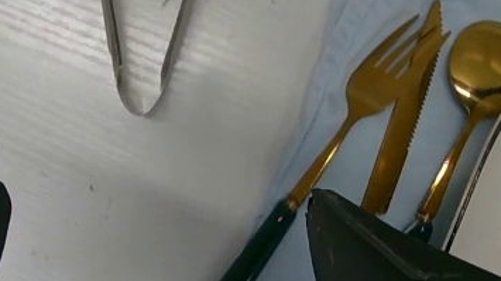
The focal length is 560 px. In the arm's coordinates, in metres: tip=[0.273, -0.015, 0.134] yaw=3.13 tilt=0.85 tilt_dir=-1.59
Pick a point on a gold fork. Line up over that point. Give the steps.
Gold fork: pixel (384, 74)
Where the gripper would land: (164, 163)
Offset right in the image ≈ 0.103 m
Offset up in the image ≈ 0.042 m
Image right, in the arm's axes = (cos(yaw), sin(yaw)) = (cos(3.13), sin(3.13)) = (-1.000, 0.012)
Image up, in the arm's axes = (-sin(yaw), cos(yaw)) = (-0.012, -1.000)
Move = offset right × image right + offset up × image up = 0.103 × (-1.000, 0.012) + 0.042 × (-0.012, -1.000) = (-0.104, -0.041) m
Target = tip + move = (0.273, -0.015) + (-0.104, -0.041) = (0.169, -0.056) m
Length of the move = √((-0.104)² + (-0.041)²) = 0.112 m
Lined up already (within 0.02 m)? 0.112 ≥ 0.02, so no
